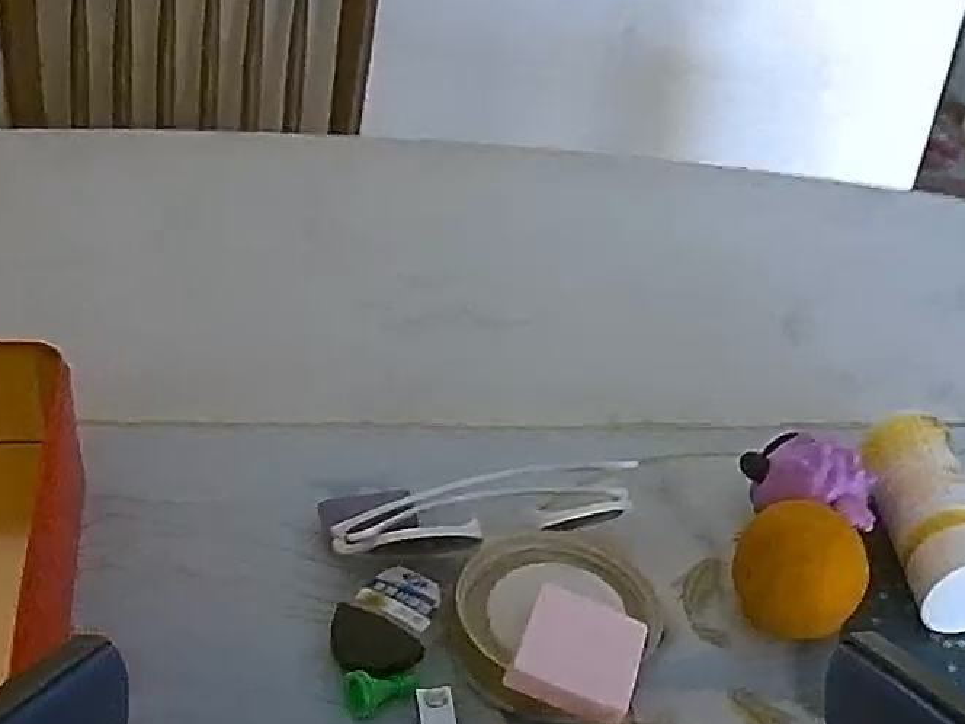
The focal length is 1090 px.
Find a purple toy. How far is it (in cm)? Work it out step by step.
Location: (817, 468)
Edges: (739, 463), (870, 490)
Apparent size = sqrt((870 - 739)**2 + (490 - 463)**2) = 134 px
True size ~ 5.8 cm
Depth = focal length * true size / apparent size = 1090 * 5.8 / 134 = 47.2 cm
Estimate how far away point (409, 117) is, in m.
1.394
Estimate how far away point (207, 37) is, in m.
1.228
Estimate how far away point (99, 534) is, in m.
0.417
